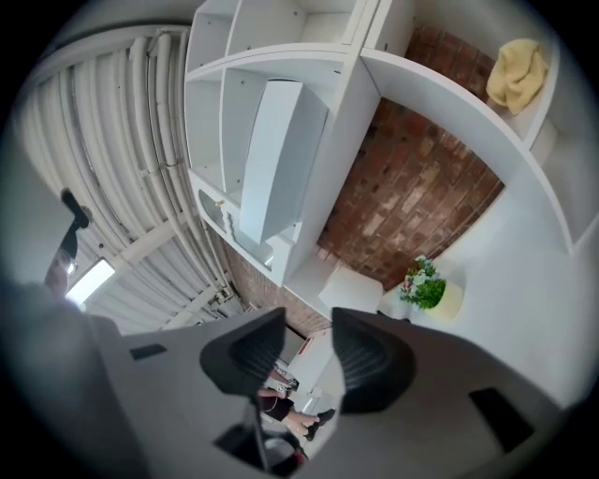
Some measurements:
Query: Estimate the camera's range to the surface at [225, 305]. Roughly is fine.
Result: 315 centimeters
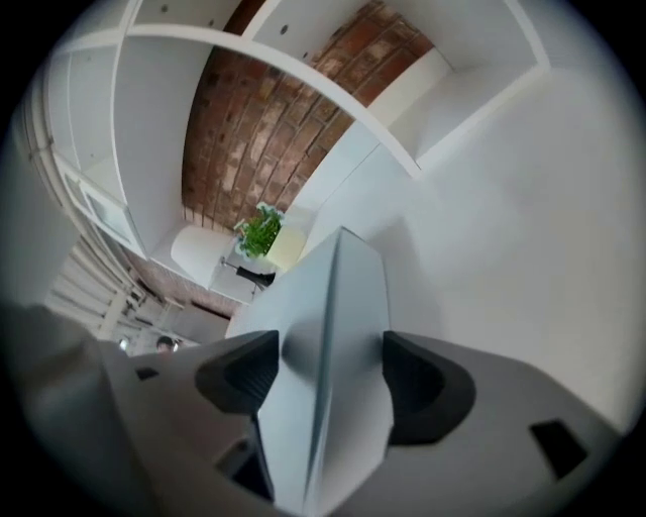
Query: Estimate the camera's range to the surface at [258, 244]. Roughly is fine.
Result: 38 centimeters
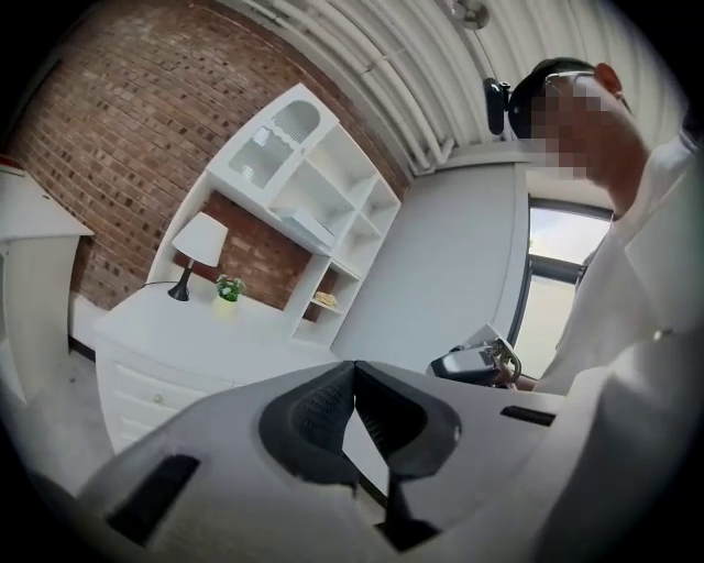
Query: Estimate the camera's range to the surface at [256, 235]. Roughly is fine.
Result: 88 centimeters
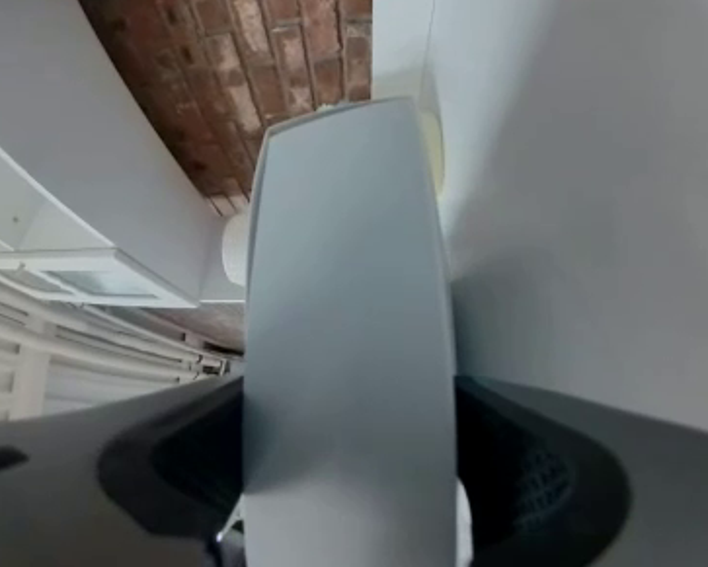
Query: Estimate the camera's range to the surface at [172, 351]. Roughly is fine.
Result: 238 centimeters
